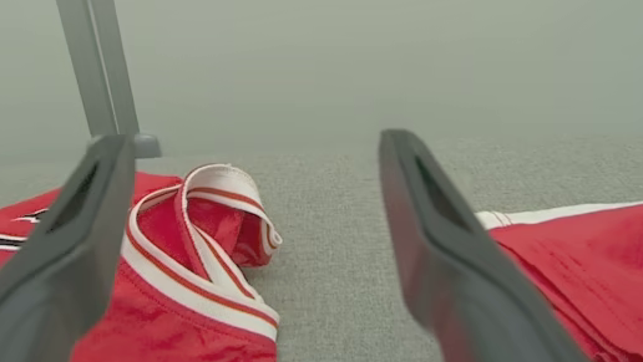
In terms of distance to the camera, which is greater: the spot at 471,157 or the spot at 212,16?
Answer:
spot at 212,16
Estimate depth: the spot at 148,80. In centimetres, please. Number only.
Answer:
82.2
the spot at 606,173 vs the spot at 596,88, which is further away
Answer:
spot at 596,88
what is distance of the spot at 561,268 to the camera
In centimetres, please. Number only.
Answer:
31.3
